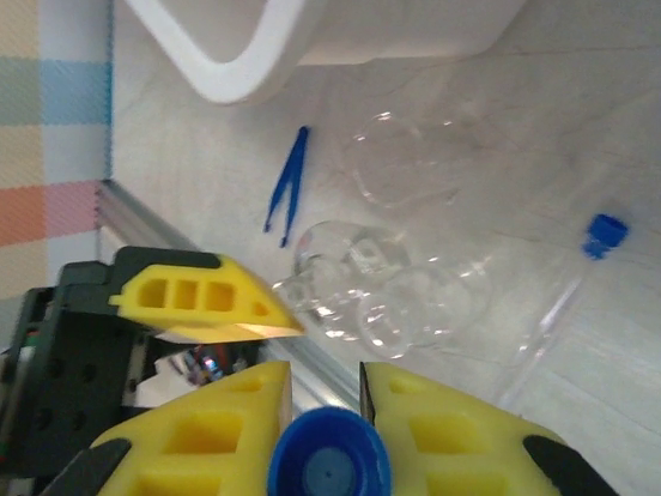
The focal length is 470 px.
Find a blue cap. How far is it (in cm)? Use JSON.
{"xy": [329, 453], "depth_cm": 6.3}
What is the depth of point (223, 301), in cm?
16.9
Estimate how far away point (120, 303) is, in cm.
16.3
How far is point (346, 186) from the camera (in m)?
0.35
